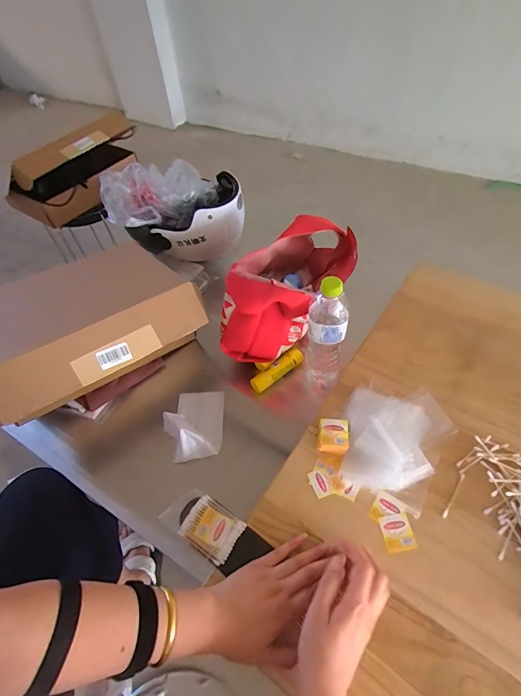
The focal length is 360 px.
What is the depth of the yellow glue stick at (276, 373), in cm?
68.9
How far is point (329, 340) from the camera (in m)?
0.586
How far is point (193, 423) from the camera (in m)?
0.612
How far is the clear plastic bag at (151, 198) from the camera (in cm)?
83.3
